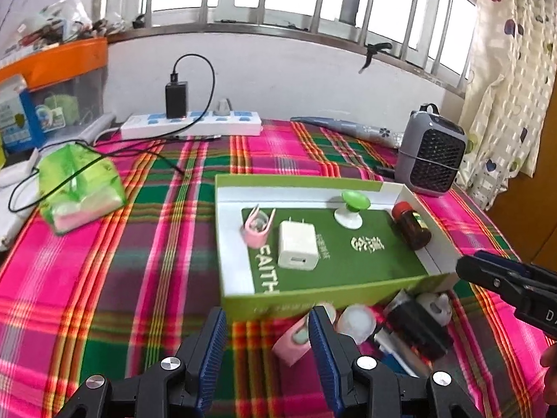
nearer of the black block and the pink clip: black block
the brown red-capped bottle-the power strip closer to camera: brown red-capped bottle
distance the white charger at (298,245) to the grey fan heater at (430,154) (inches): 10.7
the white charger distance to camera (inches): 8.5
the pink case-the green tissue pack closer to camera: pink case
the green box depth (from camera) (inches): 6.9
